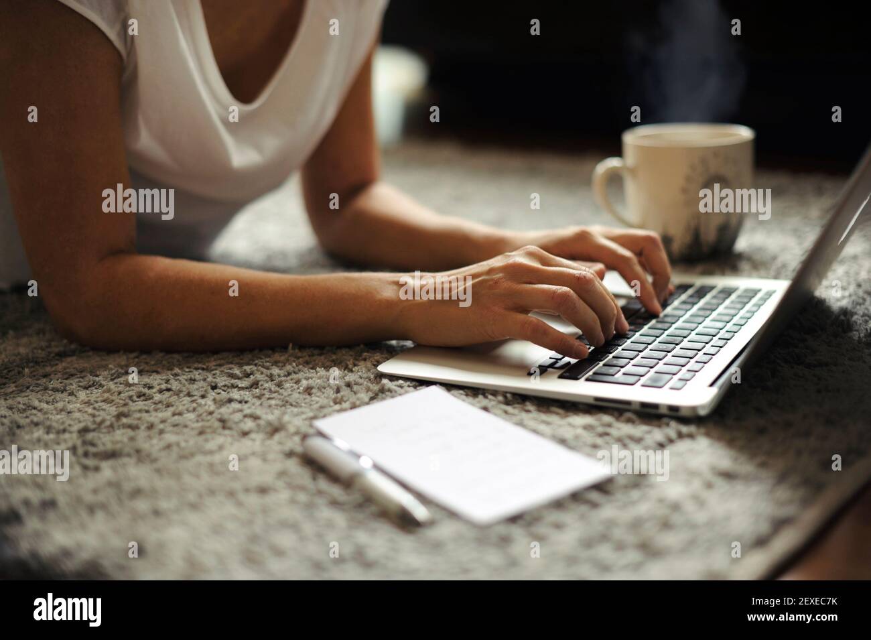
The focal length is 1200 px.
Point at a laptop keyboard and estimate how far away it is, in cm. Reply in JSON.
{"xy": [666, 339], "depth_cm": 78.5}
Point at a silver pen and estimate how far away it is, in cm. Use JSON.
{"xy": [366, 479], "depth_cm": 65.1}
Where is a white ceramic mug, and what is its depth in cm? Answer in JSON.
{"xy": [679, 182], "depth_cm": 96.7}
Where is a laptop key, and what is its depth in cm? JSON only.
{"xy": [613, 378], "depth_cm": 73.2}
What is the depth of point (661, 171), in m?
0.971
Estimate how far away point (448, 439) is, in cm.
68.5
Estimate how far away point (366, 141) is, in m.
1.079
